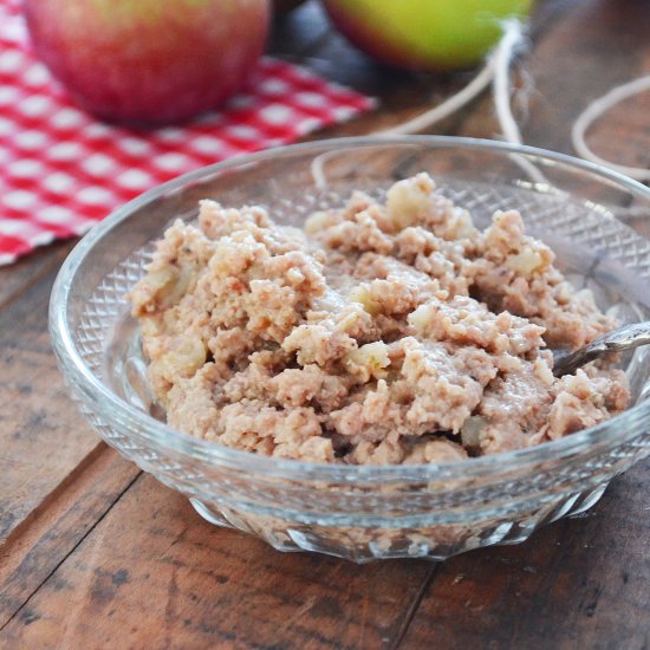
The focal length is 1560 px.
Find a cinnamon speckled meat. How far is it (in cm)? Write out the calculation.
Location: (369, 333)
Edge pixels: (135, 312), (624, 376)
Apparent size = √((624 − 135)² + (376 − 312)²) = 493 px
Actual size ≈ 11.3 cm
Depth = focal length × actual size ÷ apparent size = 1560 × 11.3 ÷ 493 = 35.8 cm
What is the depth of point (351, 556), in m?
0.346
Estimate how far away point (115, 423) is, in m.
0.341
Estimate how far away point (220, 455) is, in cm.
32.5
